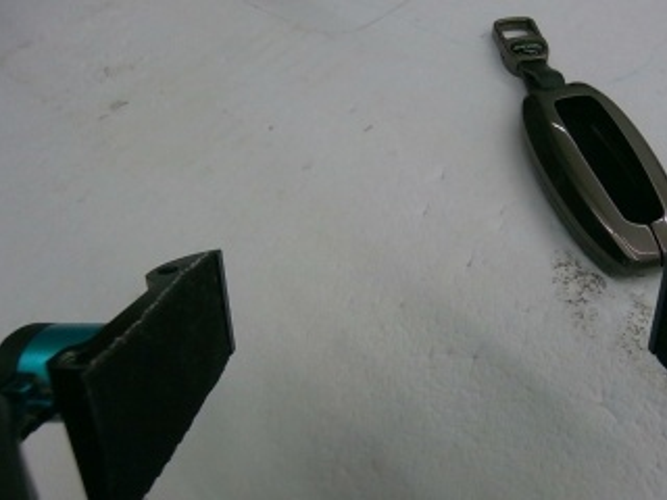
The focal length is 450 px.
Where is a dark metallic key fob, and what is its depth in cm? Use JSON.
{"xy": [605, 182], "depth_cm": 15.4}
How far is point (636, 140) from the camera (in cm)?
16.1
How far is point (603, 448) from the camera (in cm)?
12.3
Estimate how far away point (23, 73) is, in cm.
24.2
